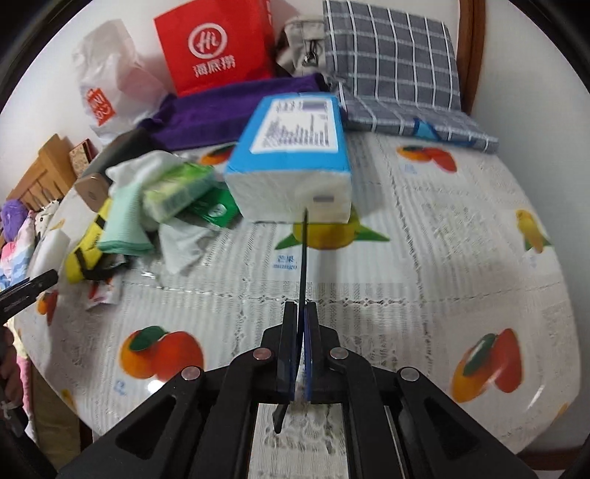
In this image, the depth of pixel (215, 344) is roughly 13.4cm.
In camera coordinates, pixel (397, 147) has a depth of 24.3cm.
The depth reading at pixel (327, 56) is 27.4cm.
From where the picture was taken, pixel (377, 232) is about 17.4cm away.
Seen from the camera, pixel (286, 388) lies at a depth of 6.5cm.
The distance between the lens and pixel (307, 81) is 31.1cm.
